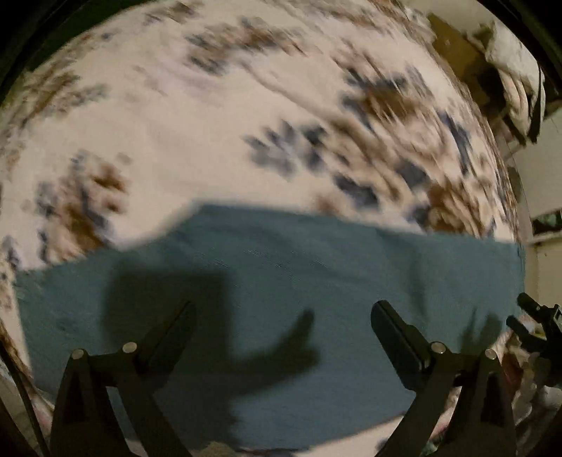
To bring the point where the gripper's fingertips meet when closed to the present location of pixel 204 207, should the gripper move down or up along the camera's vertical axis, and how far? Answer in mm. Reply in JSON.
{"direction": "up", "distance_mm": 60}

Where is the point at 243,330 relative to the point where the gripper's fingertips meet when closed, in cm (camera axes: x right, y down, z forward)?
(-3.2, 4.2, 3.4)

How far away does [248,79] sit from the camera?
202mm

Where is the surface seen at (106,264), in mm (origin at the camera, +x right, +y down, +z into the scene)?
(-165, 26, 151)

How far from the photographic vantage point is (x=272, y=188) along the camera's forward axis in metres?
0.18

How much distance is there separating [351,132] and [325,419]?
0.994 ft

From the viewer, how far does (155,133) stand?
175 mm

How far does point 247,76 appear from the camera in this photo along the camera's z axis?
0.20m

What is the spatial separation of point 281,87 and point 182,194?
16.4 centimetres

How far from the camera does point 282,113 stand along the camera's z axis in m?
0.20

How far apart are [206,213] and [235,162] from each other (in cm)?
5.2

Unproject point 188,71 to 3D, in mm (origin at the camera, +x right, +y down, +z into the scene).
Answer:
(-121, -214, 196)

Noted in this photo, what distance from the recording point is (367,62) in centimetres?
24.3

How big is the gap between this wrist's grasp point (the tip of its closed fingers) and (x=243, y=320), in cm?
5.8

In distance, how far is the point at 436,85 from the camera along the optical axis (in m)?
0.26

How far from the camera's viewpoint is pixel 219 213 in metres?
0.17

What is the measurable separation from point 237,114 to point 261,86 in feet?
0.18

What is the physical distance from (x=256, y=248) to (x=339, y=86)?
227 millimetres

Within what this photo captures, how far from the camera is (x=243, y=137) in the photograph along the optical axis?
185mm

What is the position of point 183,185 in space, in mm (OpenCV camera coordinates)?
(-86, -45, 170)

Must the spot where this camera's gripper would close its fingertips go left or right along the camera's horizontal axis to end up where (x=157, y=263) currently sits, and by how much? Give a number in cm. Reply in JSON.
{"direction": "left", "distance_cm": 10.6}

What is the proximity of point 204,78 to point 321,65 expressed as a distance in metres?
0.16
